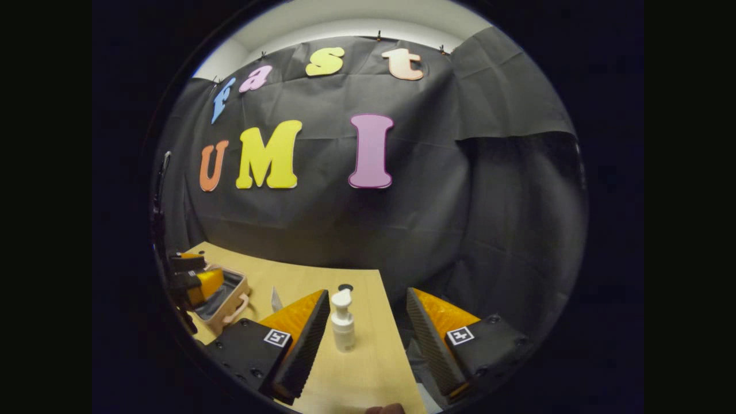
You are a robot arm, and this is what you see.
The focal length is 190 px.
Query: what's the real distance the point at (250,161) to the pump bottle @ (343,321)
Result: 76.6 cm.
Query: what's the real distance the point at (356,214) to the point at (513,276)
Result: 65.6 cm.
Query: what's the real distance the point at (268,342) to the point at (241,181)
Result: 85.7 cm.
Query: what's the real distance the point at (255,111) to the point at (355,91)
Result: 47.0 cm.
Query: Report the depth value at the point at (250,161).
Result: 66.3 cm.
